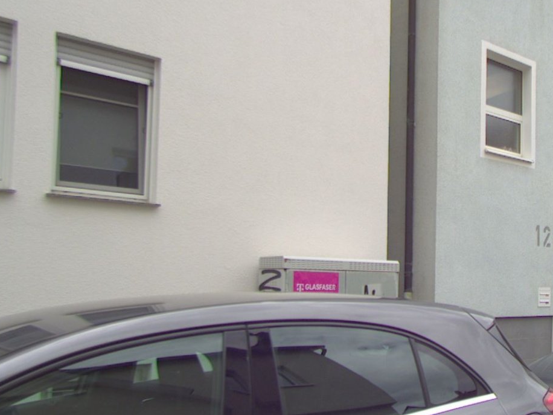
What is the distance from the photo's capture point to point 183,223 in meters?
5.75

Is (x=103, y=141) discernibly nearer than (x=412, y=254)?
Yes

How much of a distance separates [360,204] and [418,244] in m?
1.29

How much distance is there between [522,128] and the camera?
850cm

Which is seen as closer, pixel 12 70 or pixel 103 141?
pixel 12 70

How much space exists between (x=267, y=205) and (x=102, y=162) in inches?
60.7

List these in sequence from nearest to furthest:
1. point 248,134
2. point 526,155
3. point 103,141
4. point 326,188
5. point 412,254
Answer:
point 103,141, point 248,134, point 326,188, point 412,254, point 526,155

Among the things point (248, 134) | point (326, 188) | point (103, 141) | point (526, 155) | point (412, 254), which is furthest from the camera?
point (526, 155)

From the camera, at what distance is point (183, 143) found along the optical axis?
19.1 ft

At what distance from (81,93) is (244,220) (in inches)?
68.9

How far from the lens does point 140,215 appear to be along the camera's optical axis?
219 inches

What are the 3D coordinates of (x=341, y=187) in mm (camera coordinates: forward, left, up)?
(6707, -733, 216)

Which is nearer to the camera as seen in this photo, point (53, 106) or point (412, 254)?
point (53, 106)

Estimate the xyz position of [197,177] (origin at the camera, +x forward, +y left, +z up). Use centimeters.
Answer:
(589, 71, 26)

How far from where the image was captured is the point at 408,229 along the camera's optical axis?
7.66 metres

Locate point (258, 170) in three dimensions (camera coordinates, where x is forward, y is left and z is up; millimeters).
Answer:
(6186, 164, 348)

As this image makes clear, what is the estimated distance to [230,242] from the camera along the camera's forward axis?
235 inches

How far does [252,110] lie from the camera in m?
6.20

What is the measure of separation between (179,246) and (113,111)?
1.27 metres

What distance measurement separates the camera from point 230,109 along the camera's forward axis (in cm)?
609

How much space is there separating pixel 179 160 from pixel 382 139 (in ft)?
8.11

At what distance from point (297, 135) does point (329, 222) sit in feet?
3.14

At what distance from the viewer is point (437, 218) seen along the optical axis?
736cm
